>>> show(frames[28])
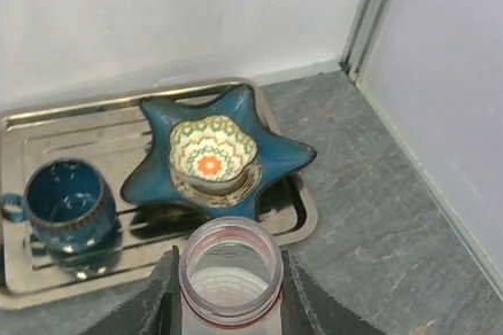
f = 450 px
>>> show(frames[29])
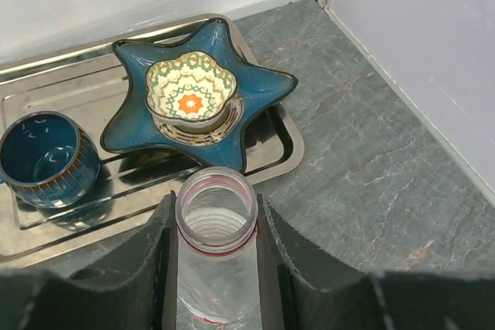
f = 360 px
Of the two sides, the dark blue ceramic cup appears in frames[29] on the left.
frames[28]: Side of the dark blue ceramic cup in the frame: left.
